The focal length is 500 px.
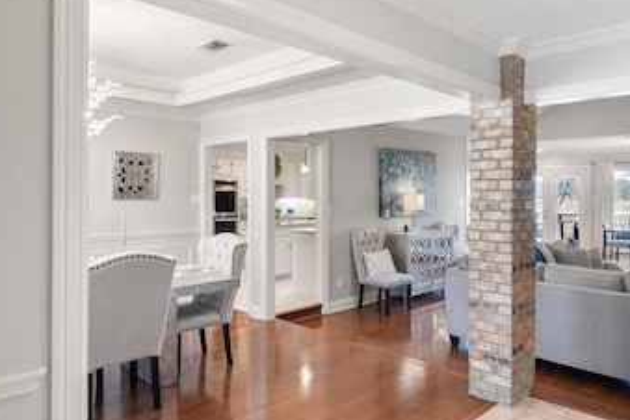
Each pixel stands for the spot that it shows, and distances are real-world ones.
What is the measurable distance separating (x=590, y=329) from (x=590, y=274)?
16.8 inches

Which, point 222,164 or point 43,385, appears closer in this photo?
point 43,385

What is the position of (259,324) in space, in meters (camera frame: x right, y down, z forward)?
(-0.61, 1.23, 5.42)

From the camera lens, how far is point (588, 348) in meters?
3.82

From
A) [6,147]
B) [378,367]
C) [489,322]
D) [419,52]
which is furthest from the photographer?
[378,367]

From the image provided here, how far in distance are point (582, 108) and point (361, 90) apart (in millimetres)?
4566

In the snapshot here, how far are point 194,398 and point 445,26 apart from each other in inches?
113

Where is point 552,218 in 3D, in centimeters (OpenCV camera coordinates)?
(519, 17, 1107)

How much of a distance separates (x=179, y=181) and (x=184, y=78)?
1450mm

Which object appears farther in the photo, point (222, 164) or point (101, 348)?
point (222, 164)

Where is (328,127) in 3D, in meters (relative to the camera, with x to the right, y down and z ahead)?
(0.12, -0.81, 4.88)

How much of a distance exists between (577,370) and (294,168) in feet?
17.3

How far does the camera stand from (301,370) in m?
4.02

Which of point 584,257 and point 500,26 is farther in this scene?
point 584,257

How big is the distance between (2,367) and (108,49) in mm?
3308

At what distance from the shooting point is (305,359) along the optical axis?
14.1 ft

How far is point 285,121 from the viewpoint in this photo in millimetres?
5274

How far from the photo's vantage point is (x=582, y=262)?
5328 mm

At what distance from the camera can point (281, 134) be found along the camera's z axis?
5349 mm

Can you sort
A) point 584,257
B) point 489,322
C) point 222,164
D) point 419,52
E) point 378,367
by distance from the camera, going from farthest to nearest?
point 222,164, point 584,257, point 378,367, point 489,322, point 419,52

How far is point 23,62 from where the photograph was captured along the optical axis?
48.5 inches

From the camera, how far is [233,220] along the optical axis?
7.70m

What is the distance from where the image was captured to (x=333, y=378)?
3.87m
